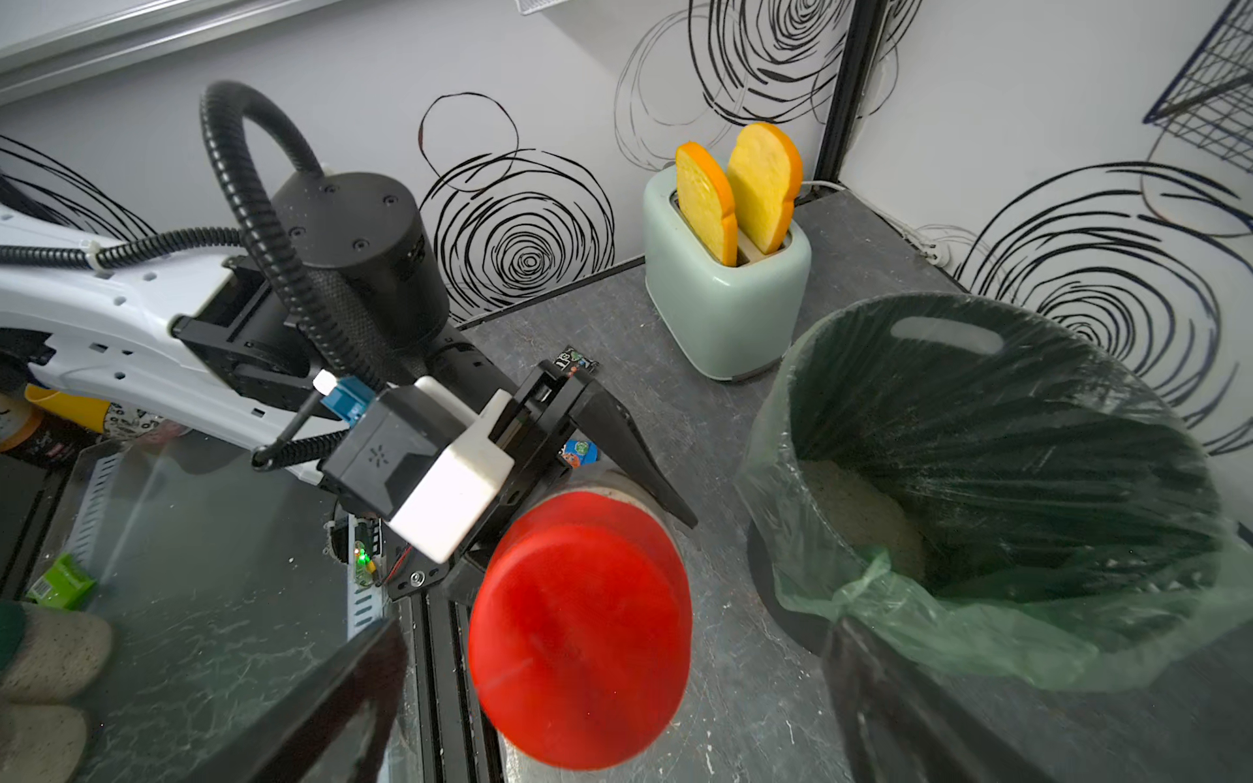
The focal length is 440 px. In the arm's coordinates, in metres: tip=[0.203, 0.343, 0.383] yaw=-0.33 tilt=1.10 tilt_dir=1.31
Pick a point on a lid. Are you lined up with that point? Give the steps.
Lid: pixel (582, 637)
Where the gripper would land, going straight down: (621, 646)
Error right in the picture ≈ -0.009 m
Error up in the picture ≈ 0.001 m
Picture right, in the arm's axes = (cos(yaw), sin(yaw)) = (cos(-0.33), sin(-0.33)) = (0.946, -0.324)
Picture up, in the arm's axes = (-sin(yaw), cos(yaw)) = (0.324, 0.946)
Move = error right × picture right + error up × picture up = -0.009 × (0.946, -0.324) + 0.001 × (0.324, 0.946) = (-0.008, 0.004) m
Goal = tip + move = (0.203, 0.343) + (-0.008, 0.004) = (0.195, 0.347) m
Length of the move = √((-0.008)² + 0.004²) = 0.009 m
Lined up (within 0.02 m)? 0.009 < 0.02, so yes
